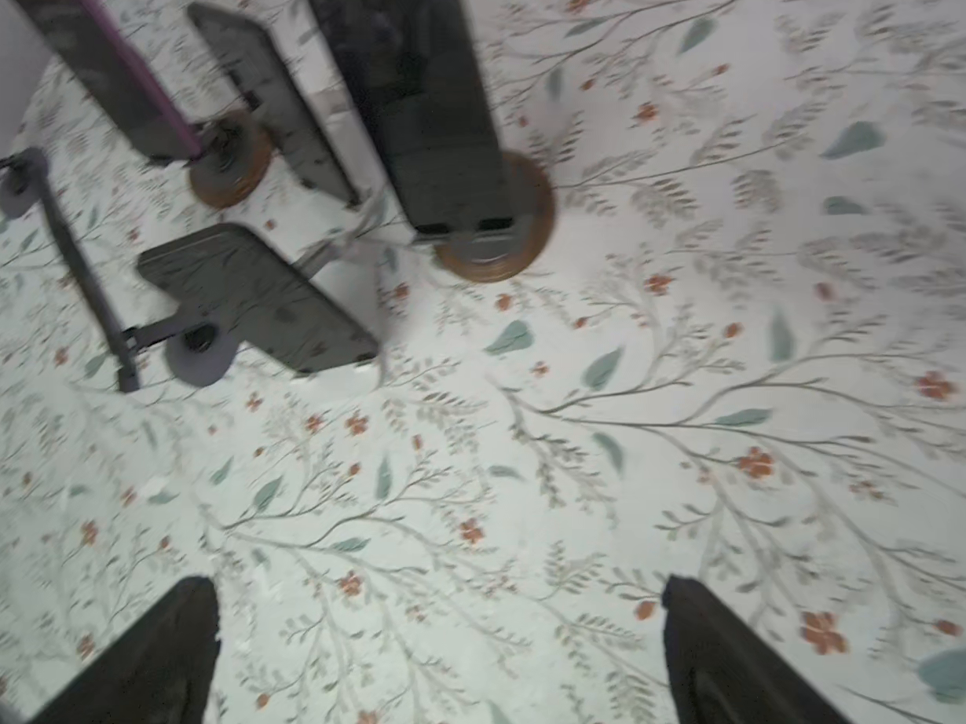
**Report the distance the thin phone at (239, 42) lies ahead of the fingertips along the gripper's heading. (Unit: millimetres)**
267 mm forward.

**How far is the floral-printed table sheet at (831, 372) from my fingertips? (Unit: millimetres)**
About 278 mm from the floral-printed table sheet at (831, 372).

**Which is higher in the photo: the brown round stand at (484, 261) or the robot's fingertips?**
The brown round stand at (484, 261) is higher in the photo.

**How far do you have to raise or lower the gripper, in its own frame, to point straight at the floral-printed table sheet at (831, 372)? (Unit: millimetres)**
The up/down offset of the floral-printed table sheet at (831, 372) from the tool axis, in the gripper frame, is 66 mm down.

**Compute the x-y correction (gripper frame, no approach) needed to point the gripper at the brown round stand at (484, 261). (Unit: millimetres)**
To line the gripper up with the brown round stand at (484, 261) in its own frame, it should move 34 mm right and 47 mm down.

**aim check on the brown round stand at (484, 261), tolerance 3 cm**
No

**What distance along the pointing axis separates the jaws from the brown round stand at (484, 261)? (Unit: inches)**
11 in or so.

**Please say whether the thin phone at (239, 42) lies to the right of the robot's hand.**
No

